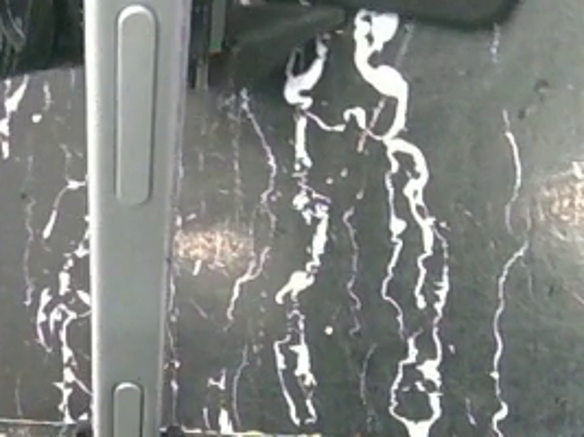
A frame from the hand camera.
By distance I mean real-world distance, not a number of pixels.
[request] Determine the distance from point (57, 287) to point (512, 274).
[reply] about 10.6 inches
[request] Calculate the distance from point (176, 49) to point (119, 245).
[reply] about 0.8 inches
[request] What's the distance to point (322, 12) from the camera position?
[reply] about 17.3 inches
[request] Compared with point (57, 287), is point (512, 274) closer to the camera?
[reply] yes
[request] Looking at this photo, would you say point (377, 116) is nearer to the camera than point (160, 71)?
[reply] no
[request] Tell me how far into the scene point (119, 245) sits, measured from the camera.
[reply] about 3.5 inches
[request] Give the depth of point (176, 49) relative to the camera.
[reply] about 3.2 inches
